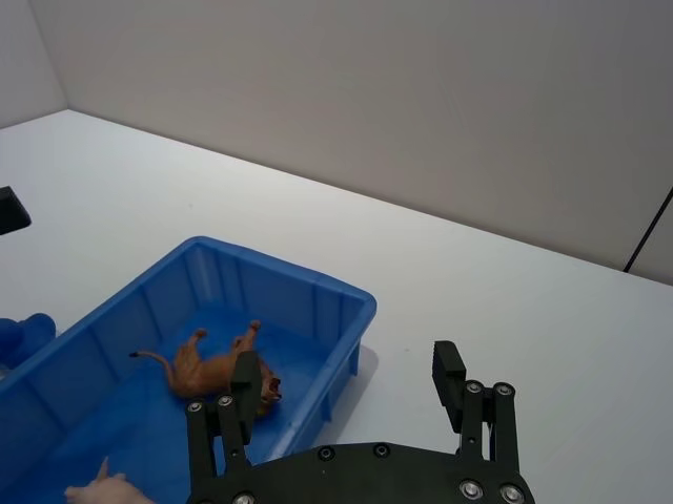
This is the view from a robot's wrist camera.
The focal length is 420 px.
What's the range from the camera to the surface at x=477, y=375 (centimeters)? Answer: Maybe 34.2 cm.
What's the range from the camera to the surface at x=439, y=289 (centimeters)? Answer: Maybe 42.5 cm.
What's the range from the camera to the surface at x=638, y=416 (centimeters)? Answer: Maybe 31.6 cm.
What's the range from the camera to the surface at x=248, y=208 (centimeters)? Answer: Maybe 54.1 cm.
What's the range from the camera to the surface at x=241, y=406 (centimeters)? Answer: Maybe 14.7 cm.
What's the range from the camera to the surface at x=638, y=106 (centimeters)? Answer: Maybe 37.7 cm.
